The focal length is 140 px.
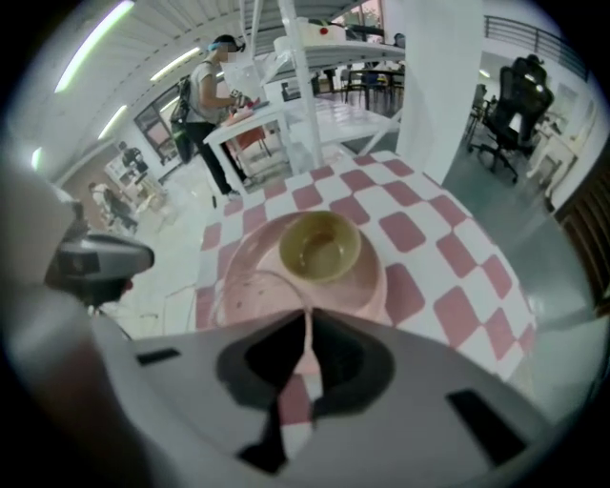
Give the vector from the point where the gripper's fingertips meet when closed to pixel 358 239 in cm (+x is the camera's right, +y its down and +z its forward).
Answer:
(7.6, -5.3, 8.5)

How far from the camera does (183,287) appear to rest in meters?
1.093

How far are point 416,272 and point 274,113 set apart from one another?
1.133m

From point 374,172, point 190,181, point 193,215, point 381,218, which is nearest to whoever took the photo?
point 381,218

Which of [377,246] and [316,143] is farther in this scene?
[316,143]

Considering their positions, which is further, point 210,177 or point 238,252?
point 210,177

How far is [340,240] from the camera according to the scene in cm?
23.4

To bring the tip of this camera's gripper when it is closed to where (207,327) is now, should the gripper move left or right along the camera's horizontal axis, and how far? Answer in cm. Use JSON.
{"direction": "left", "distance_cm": 18.3}

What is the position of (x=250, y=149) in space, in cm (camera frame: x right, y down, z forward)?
(-116.6, -178.4, 242.1)

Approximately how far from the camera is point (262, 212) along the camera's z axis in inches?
13.39

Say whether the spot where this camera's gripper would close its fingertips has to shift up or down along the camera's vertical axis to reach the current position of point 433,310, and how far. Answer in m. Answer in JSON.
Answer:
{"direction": "down", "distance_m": 0.053}

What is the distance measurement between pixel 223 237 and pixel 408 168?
52.9 cm

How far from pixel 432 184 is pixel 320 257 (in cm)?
34.3

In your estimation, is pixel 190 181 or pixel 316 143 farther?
pixel 190 181

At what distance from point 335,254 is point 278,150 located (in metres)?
2.427

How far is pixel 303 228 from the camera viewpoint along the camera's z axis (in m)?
0.238

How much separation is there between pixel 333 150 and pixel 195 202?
215.5cm

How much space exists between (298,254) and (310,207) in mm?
129

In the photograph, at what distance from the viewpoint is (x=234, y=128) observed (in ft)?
2.409

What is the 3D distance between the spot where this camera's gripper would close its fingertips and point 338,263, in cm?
12.9

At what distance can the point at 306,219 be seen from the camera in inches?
9.15

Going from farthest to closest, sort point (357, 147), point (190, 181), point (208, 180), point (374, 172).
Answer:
point (190, 181) → point (208, 180) → point (357, 147) → point (374, 172)

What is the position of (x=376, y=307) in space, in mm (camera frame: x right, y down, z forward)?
(85, 85, 159)

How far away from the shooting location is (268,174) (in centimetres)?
169.4

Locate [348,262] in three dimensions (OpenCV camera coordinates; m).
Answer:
(0.054, 0.032, 0.192)

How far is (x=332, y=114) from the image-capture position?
851mm

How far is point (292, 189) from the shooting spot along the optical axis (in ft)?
1.197
